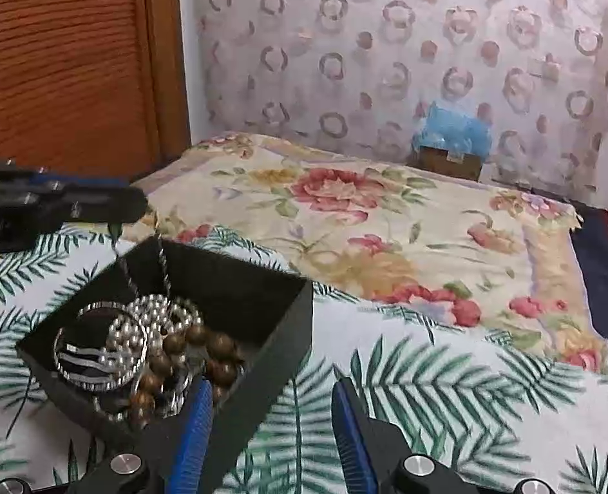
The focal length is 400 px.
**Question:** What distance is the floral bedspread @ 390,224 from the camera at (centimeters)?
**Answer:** 100.4 cm

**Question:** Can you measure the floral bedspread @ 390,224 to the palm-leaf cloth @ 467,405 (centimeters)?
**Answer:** 81.4 cm

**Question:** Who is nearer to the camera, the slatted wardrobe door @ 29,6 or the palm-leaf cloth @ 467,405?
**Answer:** The palm-leaf cloth

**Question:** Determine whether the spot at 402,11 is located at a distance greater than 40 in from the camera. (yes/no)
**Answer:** Yes

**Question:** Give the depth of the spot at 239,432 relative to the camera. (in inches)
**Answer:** 7.1 in

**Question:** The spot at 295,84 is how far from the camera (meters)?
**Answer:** 2.001 m

